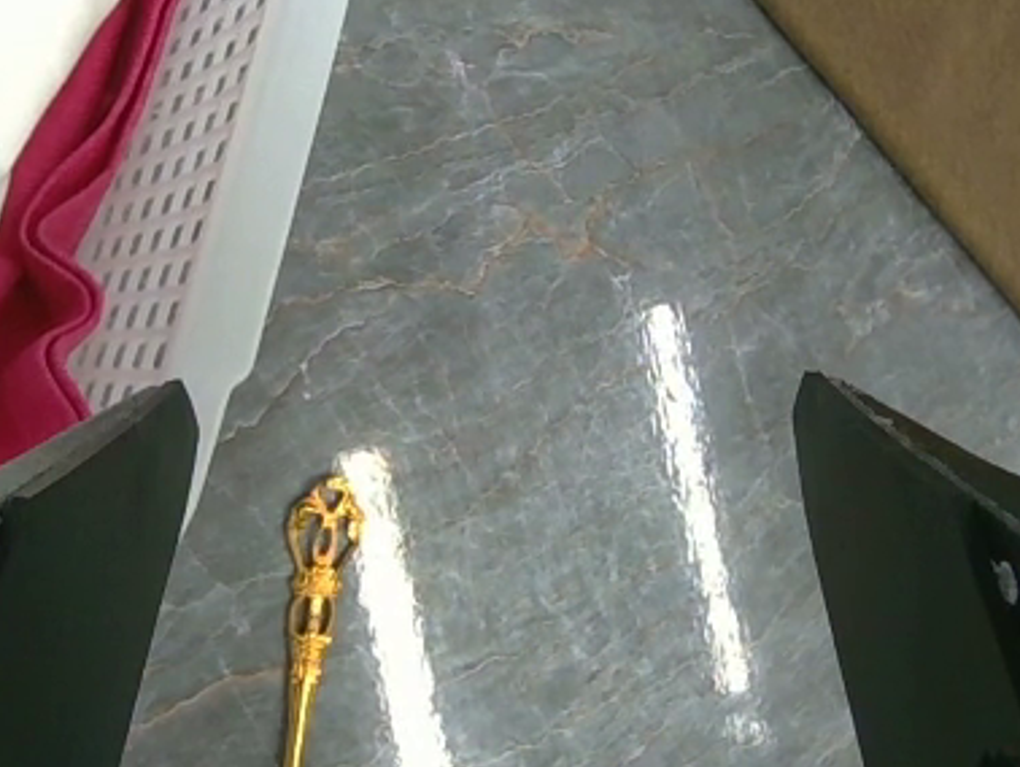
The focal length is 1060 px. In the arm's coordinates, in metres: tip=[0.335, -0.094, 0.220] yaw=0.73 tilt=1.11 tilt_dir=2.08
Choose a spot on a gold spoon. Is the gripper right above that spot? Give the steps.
Gold spoon: at (322, 527)
Where the gripper would land: (229, 445)
Offset right in the image: about 0.031 m
Offset up in the image: about -0.027 m
Image right, in the arm's axes = (cos(yaw), sin(yaw)) = (cos(0.73), sin(0.73)) = (0.745, 0.667)
Image up, in the arm's axes = (-sin(yaw), cos(yaw)) = (-0.667, 0.745)
Move = offset right * image right + offset up * image up = 0.031 * (0.745, 0.667) + (-0.027) * (-0.667, 0.745) = (0.041, 0.001) m
Target = tip + move = (0.335, -0.094) + (0.041, 0.001) = (0.376, -0.093) m
Length of the move = sqrt(0.041^2 + 0.001^2) = 0.041 m
Lined up (within 0.02 m)? 0.041 >= 0.02, so no
